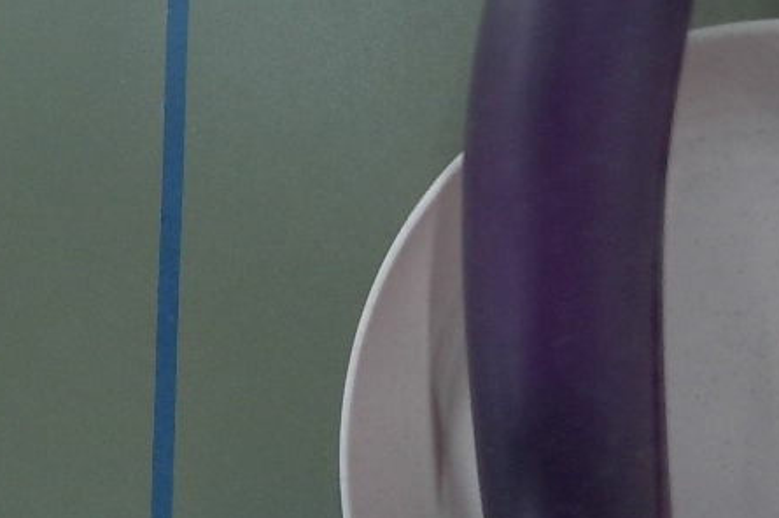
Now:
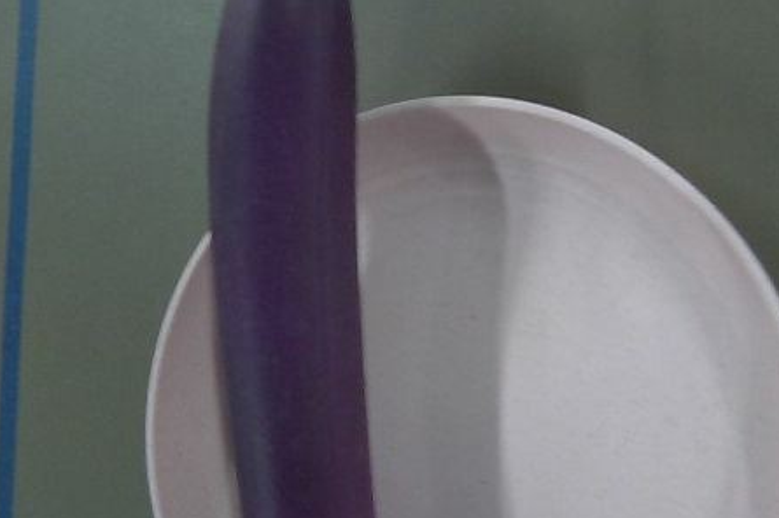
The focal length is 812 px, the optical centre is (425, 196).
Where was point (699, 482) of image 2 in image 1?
out of view
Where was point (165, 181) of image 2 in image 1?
[344, 144]
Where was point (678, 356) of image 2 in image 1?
out of view
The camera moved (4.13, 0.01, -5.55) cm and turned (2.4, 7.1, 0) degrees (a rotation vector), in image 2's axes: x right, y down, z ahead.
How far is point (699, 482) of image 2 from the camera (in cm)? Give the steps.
Same point in image 1: out of view, so can't triangulate
Estimated depth ≈ 22.0 cm
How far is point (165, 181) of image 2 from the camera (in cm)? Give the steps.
Same point in image 1: (344, 144)
Lens distortion: small
With the camera's turn undone = (344, 144) rotated by (-2.4, -7.1, 0) degrees = (241, 177)
Shift in x = 241 − 165 = 76 px
Pixels from centre = 241 − 425 = -184 px
Depth = (focal length × move right − pixels from centre × move ahead) / shift = (812 × 4.13 − (-184) × (-5.55)) / 76 = (3353.56 − 1021.2) / 76 = 2332.36 / 76 = 30.7 cm
